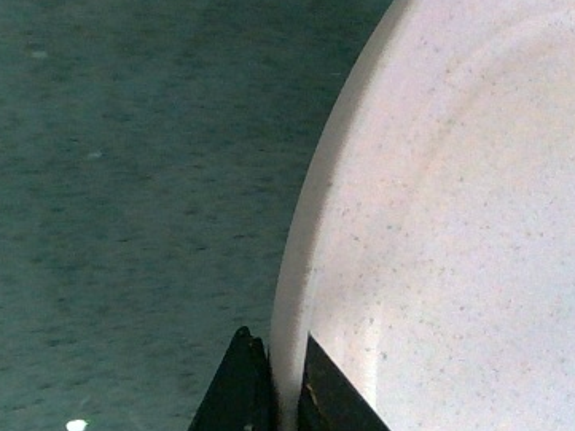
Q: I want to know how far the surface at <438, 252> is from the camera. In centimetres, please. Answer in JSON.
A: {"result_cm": 12.8}
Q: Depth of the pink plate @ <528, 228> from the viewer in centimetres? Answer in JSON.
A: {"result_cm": 13.9}
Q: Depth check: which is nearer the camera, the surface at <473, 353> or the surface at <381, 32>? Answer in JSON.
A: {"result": "surface at <381, 32>"}
